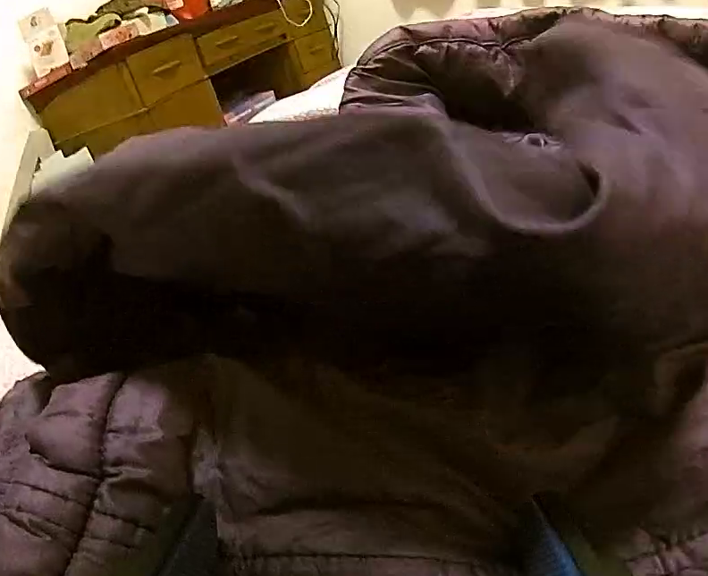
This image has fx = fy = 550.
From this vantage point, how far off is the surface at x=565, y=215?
Roughly 10.8 cm
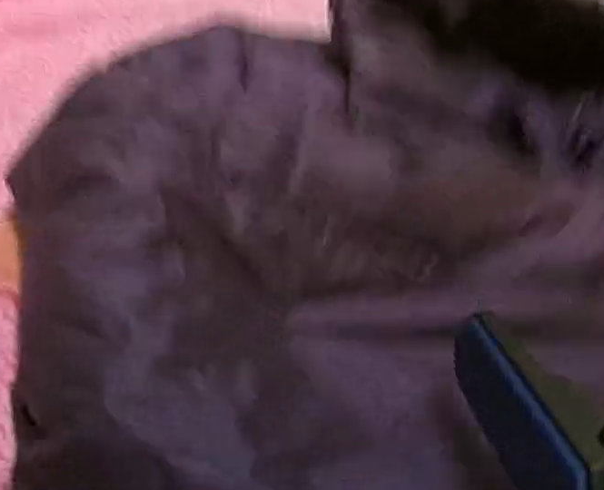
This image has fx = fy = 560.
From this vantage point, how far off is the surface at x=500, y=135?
Roughly 25.8 cm
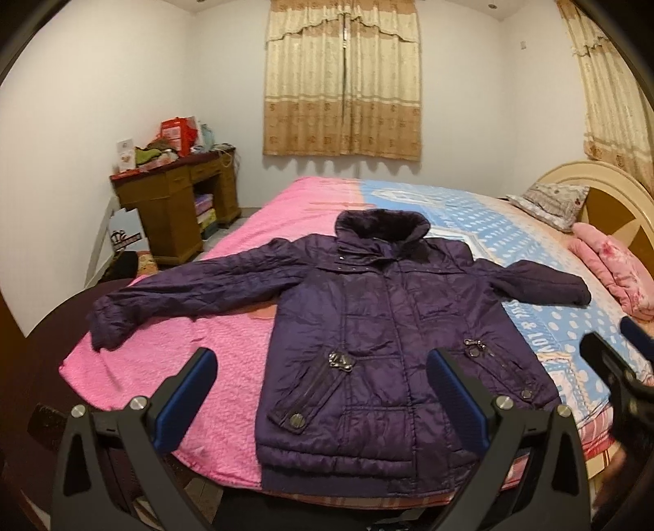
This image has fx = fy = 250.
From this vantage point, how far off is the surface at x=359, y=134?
Roughly 186.3 cm
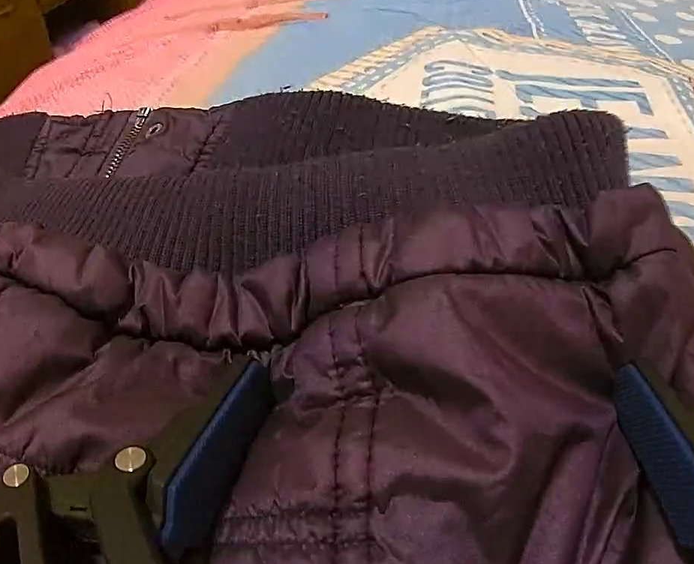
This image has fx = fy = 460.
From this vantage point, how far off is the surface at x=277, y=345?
Roughly 12.3 cm
